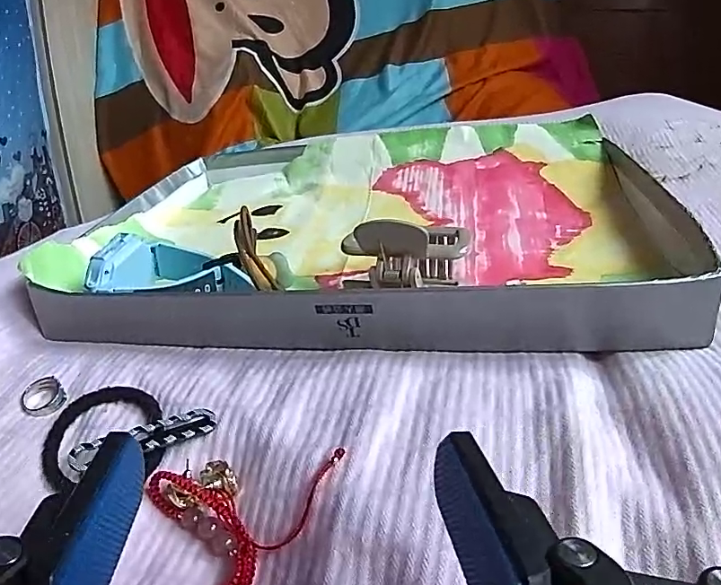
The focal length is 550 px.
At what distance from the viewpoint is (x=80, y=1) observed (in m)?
1.22

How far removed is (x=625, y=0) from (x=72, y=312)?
169.1 centimetres

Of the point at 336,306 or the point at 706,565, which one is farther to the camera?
the point at 336,306

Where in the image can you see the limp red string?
(230, 523)

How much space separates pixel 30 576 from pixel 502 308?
183 millimetres

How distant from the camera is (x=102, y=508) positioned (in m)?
0.09

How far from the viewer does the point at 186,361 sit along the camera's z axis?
238mm

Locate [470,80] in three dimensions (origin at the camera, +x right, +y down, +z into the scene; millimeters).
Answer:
(279, -515, 1268)

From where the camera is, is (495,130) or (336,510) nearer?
(336,510)

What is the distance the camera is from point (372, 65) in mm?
1349

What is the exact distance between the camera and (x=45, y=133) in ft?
3.83

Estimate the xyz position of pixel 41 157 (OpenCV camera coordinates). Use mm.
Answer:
(-741, -327, 1118)

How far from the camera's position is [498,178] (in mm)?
393

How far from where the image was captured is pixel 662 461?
0.15m

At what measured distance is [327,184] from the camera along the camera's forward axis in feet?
1.42

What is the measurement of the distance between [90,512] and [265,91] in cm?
136.2

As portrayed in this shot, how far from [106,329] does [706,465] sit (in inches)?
10.36

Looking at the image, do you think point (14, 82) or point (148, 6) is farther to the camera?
point (148, 6)
